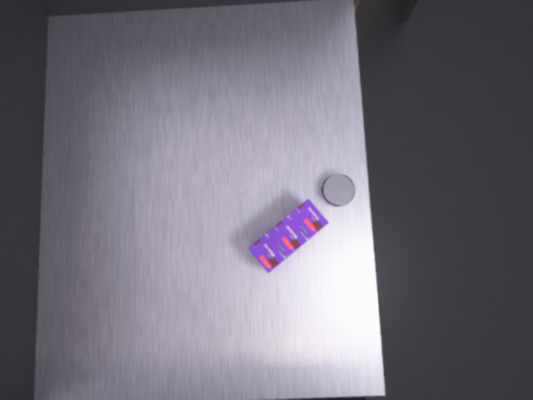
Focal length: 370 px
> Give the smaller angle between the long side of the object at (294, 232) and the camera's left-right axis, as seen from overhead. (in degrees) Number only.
39
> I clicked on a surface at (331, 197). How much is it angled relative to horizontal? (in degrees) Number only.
1
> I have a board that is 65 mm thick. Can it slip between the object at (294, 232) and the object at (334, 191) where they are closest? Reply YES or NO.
NO
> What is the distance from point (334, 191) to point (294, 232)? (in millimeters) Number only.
162
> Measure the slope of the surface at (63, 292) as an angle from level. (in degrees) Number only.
0
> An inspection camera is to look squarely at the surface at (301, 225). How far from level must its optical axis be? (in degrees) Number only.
90
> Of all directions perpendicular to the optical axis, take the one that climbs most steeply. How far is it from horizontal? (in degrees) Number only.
8
